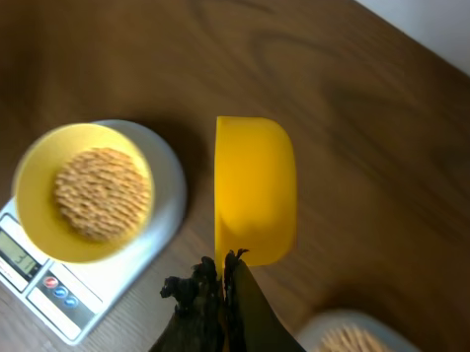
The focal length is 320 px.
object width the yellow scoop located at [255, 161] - 2.9 centimeters
